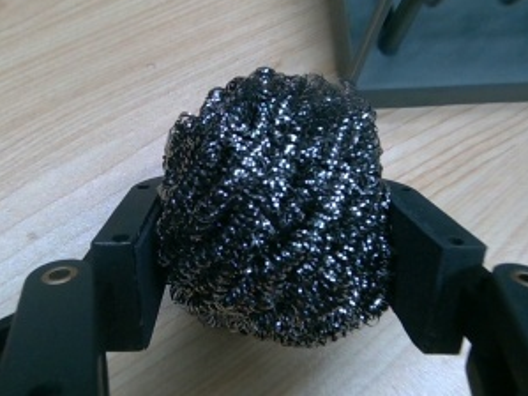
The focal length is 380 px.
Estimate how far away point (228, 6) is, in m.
0.183
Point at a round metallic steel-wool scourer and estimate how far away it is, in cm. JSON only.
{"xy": [274, 257], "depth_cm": 7.1}
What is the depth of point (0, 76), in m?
0.159
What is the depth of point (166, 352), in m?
0.121
